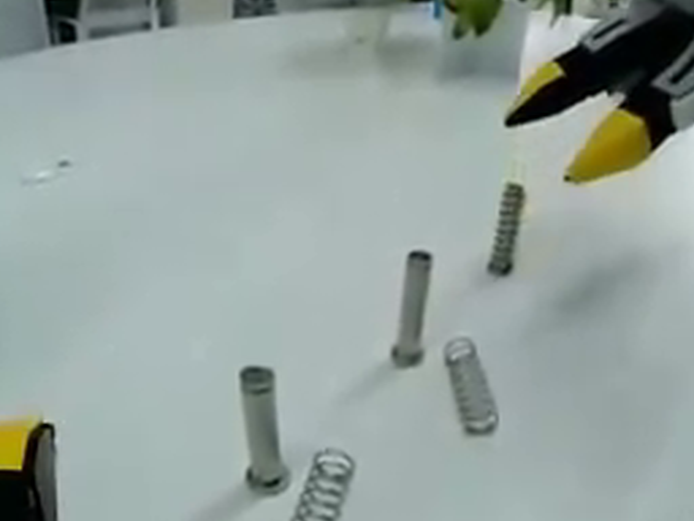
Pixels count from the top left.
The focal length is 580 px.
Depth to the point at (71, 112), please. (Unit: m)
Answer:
0.605 meters.
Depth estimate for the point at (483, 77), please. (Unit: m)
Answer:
0.804 meters.
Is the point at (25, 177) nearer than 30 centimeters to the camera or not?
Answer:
No.
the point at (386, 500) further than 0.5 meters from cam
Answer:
No.
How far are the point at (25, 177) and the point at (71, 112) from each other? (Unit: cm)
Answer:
19.8 centimeters.
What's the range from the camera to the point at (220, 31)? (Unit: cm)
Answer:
109.8 centimeters.
